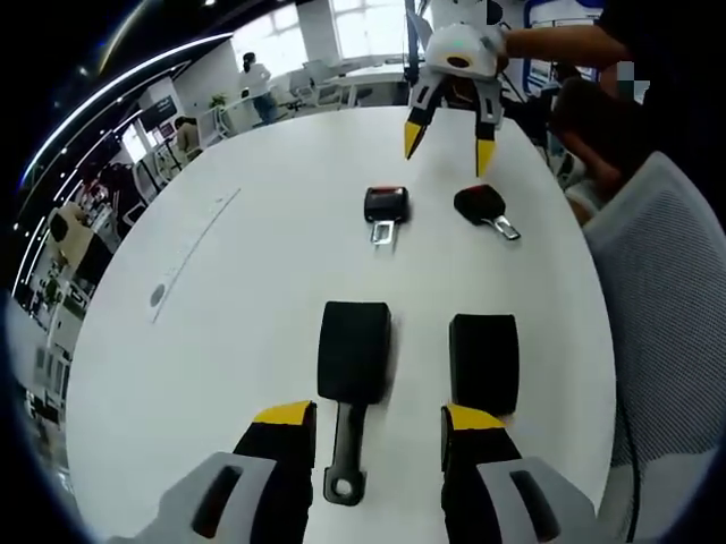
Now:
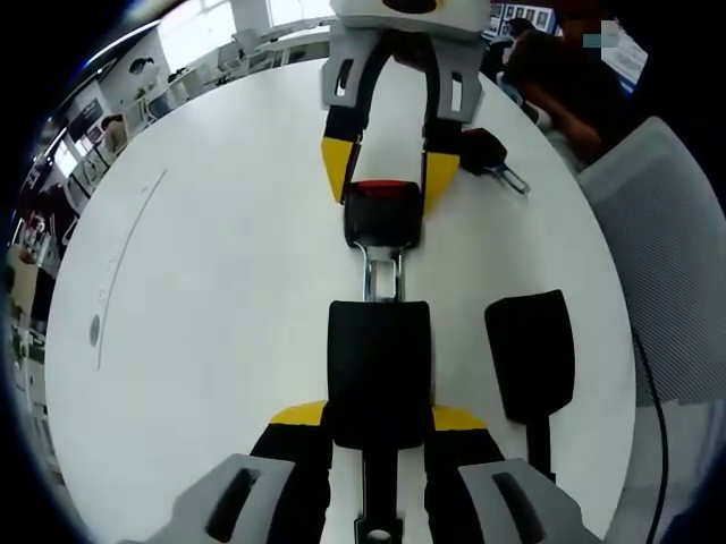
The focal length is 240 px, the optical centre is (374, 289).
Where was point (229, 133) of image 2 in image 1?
[295, 163]
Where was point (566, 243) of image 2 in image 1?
[552, 283]
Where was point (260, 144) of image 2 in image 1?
[317, 178]
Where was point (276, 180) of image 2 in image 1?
[323, 209]
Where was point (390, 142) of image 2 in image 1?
[415, 190]
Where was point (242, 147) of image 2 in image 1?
[303, 178]
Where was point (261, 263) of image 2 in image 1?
[300, 264]
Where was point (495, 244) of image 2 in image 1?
[476, 276]
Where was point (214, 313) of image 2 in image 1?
[259, 290]
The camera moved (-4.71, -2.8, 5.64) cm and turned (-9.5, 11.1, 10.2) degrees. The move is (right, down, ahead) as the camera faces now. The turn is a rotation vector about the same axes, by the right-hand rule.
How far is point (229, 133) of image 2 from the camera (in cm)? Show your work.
Same point in image 1: (295, 163)
Lens distortion: too large to triangulate
Depth ≈ 24.5 cm
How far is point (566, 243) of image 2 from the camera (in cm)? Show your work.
Same point in image 1: (552, 283)
Lens distortion: too large to triangulate
Depth ≈ 17.6 cm
